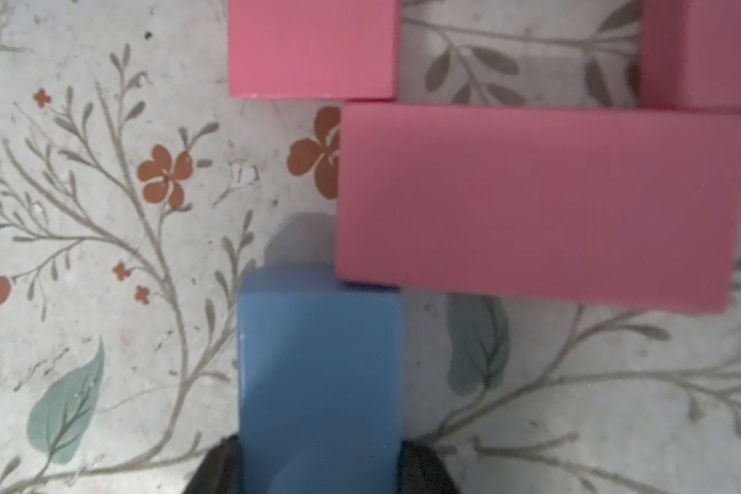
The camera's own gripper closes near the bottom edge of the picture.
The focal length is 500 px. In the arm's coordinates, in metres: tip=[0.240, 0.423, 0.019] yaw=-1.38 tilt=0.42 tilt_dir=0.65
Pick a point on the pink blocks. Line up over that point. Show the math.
Pink blocks: at (540, 205)
Going straight down, the gripper lands at: (329, 474)
Gap right in the image ≈ 0.034 m
Gap up in the image ≈ 0.049 m
Image right, in the arm's axes = (cos(yaw), sin(yaw)) = (cos(-1.38), sin(-1.38)) = (0.190, -0.982)
Image up, in the arm's axes = (-sin(yaw), cos(yaw)) = (0.982, 0.190)
Move = gap right * image right + gap up * image up = 0.034 * (0.190, -0.982) + 0.049 * (0.982, 0.190) = (0.055, -0.024) m
Target = tip + move = (0.240, 0.423) + (0.055, -0.024) = (0.295, 0.399) m
Distance to move = sqrt(0.055^2 + (-0.024)^2) = 0.060 m
Lined up already (within 0.02 m)? 0.060 >= 0.02, so no
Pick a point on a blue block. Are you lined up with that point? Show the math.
Blue block: at (321, 354)
Going straight down, the gripper lands at: (329, 474)
Gap right in the image ≈ 0.000 m
Gap up in the image ≈ 0.025 m
Image right, in the arm's axes = (cos(yaw), sin(yaw)) = (cos(-1.38), sin(-1.38)) = (0.190, -0.982)
Image up, in the arm's axes = (-sin(yaw), cos(yaw)) = (0.982, 0.190)
Move = gap right * image right + gap up * image up = 0.000 * (0.190, -0.982) + 0.025 * (0.982, 0.190) = (0.025, 0.005) m
Target = tip + move = (0.240, 0.423) + (0.025, 0.005) = (0.265, 0.428) m
Distance to move = sqrt(0.025^2 + 0.005^2) = 0.025 m
Lined up (within 0.02 m)? 0.025 >= 0.02, so no
